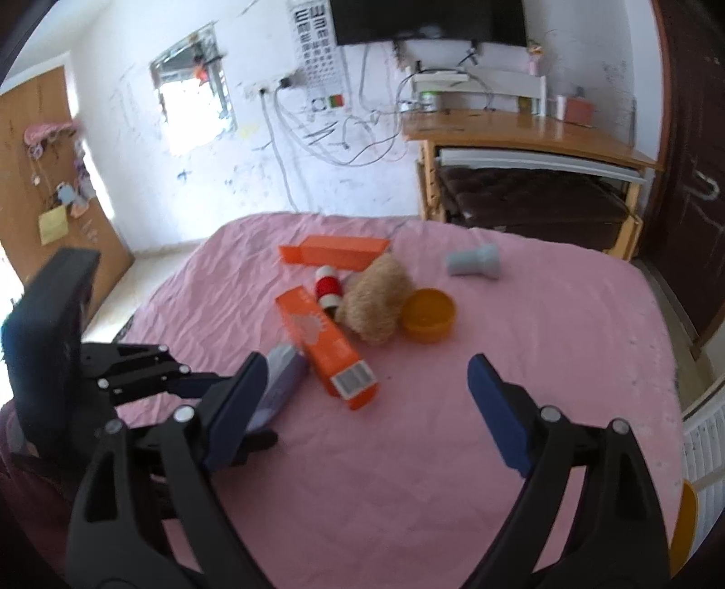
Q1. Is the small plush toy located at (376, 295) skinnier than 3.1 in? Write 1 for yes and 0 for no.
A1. 1

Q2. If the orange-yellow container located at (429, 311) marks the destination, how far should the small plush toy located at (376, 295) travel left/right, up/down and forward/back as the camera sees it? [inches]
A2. 1.5 in to the right, then 0.5 in down, then 0.6 in forward.

